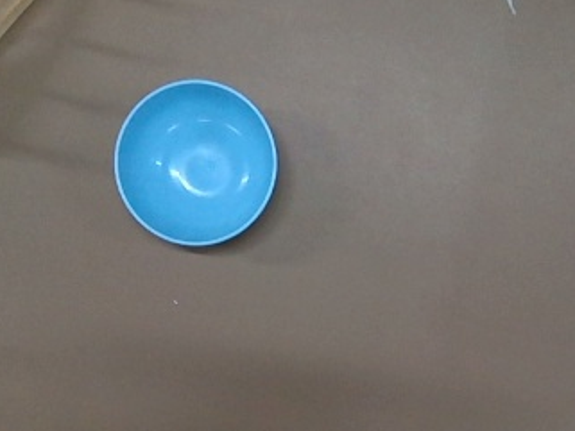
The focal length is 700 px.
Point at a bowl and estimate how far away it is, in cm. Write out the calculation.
Location: (196, 154)
Edges: (196, 79), (196, 245)
Size in pixels = 245 − 79 = 166 px
True size ≈ 13.7 cm
Depth = focal length × true size ÷ size in pixels = 700 × 13.7 ÷ 166 = 57.8 cm
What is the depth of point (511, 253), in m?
0.603
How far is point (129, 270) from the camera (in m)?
0.627
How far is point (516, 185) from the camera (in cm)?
59.7
